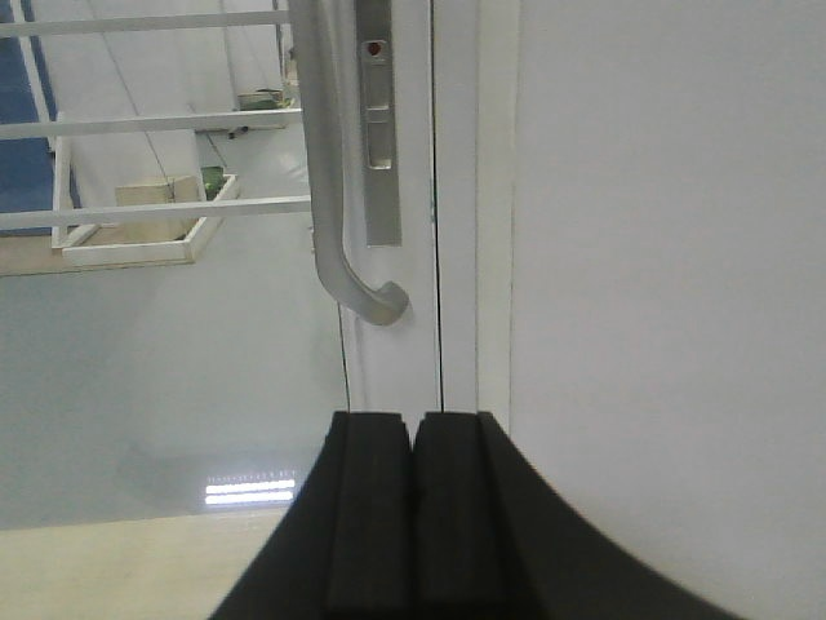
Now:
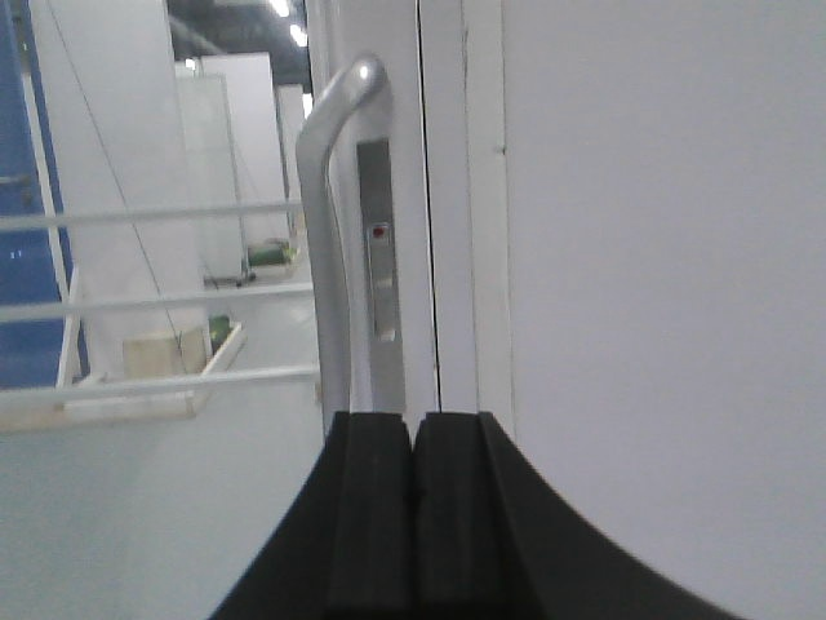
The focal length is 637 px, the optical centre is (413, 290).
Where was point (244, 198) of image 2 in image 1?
[229, 7]
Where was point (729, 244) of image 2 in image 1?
[759, 78]
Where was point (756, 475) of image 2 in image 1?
[751, 323]
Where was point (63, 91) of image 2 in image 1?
out of view
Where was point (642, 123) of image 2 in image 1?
out of view
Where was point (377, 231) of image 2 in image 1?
[373, 47]
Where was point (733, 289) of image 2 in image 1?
[756, 129]
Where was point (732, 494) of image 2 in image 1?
[723, 339]
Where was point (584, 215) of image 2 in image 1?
[605, 37]
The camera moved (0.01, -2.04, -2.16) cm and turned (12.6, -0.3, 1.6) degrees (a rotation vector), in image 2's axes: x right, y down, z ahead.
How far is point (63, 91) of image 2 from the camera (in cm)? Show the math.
Match in image 1: out of view, so can't triangulate
Depth ≈ 49.2 cm
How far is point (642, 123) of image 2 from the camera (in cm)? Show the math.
Match in image 1: out of view, so can't triangulate
Depth ≈ 50.7 cm
